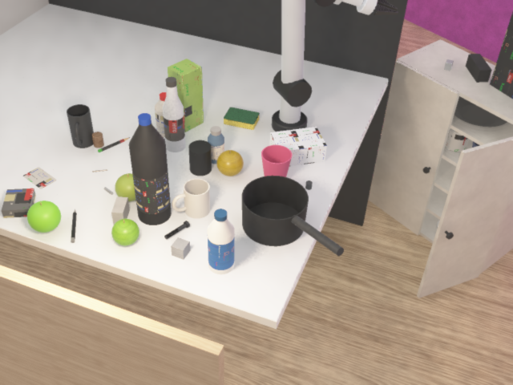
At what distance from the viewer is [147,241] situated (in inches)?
62.42

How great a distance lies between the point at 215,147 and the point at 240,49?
696 millimetres

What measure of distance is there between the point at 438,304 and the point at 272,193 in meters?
1.05

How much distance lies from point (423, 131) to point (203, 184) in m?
1.09

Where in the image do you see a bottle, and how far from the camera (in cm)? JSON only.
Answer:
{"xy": [150, 172], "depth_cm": 151.4}

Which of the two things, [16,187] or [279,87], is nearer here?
[16,187]

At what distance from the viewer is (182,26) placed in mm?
2413

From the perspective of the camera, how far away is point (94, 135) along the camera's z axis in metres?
1.85

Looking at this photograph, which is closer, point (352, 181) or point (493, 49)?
point (352, 181)

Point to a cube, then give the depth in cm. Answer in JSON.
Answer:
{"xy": [180, 248], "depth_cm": 152.5}

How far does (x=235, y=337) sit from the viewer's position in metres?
2.25

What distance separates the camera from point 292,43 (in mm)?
1751

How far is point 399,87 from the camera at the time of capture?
240.0cm

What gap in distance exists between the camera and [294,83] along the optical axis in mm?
1831

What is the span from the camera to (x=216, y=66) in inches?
88.44

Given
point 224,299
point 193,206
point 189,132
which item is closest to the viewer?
point 224,299

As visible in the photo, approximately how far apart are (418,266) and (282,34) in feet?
4.02

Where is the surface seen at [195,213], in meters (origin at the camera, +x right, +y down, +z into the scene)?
(-0.159, 0.056, 1.642)

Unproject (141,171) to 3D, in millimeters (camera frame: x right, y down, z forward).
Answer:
(-278, -51, 1512)
